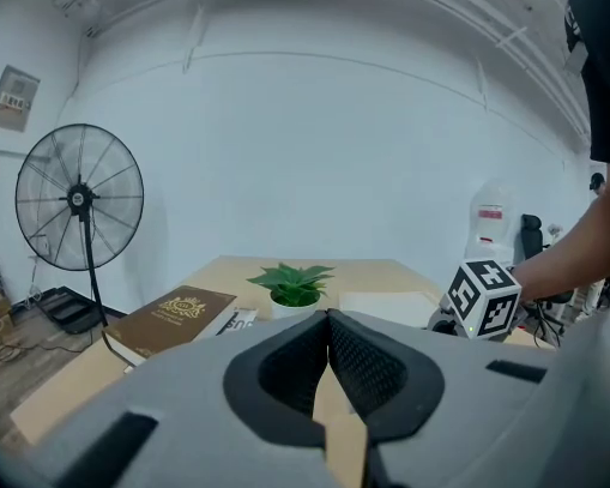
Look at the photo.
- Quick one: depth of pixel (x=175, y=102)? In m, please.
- Around 0.849 m.
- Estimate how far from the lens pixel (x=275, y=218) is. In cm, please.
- 102.4 cm or so.
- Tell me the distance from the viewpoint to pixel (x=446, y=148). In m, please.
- Maybe 0.979 m.
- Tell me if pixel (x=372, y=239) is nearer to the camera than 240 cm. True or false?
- true
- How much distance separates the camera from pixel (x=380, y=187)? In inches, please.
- 40.0 in, roughly.
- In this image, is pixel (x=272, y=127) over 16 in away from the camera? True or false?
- true
